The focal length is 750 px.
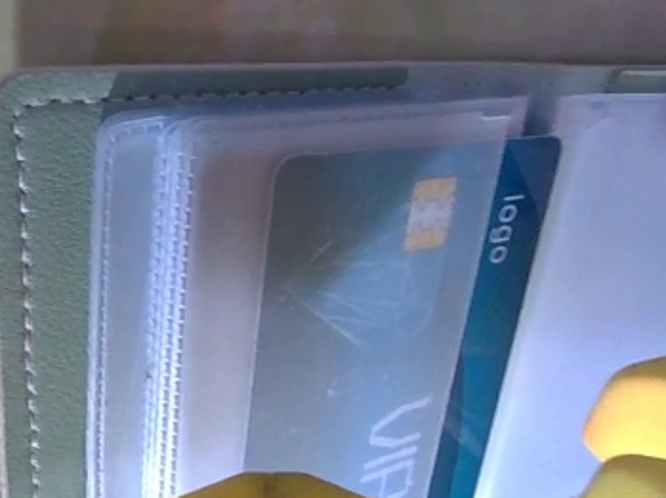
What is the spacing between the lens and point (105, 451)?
10.5 centimetres

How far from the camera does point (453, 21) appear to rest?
11.3 cm

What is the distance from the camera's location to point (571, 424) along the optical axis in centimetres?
16.7

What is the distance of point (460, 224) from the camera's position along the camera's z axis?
0.414ft

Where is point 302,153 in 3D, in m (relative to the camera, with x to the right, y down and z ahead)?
(-0.004, -0.013, 0.103)

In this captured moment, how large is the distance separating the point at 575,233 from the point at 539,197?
0.049ft

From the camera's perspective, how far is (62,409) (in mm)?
100

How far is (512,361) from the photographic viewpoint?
147mm

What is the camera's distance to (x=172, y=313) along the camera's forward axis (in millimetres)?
102

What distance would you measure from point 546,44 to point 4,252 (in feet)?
0.299

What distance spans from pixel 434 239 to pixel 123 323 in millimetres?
52

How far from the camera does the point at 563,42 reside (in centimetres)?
12.9

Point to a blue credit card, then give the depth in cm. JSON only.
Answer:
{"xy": [413, 310], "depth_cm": 12.7}

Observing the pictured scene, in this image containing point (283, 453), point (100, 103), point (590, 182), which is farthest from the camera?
point (590, 182)

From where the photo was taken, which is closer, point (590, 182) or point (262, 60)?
point (262, 60)

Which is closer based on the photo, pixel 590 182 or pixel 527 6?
pixel 527 6

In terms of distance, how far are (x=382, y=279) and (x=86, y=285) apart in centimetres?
4.7

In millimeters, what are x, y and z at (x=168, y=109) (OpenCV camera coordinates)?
(-20, -17, 91)
